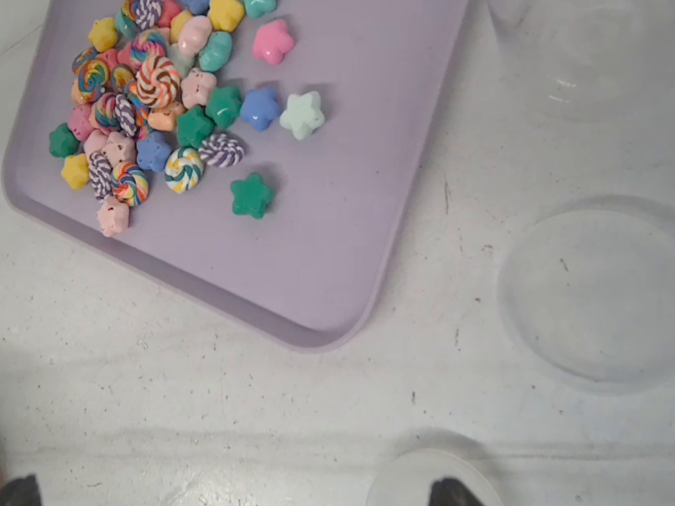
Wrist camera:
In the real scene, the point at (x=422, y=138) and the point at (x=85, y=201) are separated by 22.9 centimetres, point to point.
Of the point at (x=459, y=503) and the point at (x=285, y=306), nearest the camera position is the point at (x=459, y=503).
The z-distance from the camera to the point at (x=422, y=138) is 24.8 centimetres.
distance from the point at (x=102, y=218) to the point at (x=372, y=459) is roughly 20.5 centimetres
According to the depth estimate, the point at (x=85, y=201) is 33.1 centimetres from the camera.
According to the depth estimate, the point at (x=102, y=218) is 30.7 centimetres from the camera.
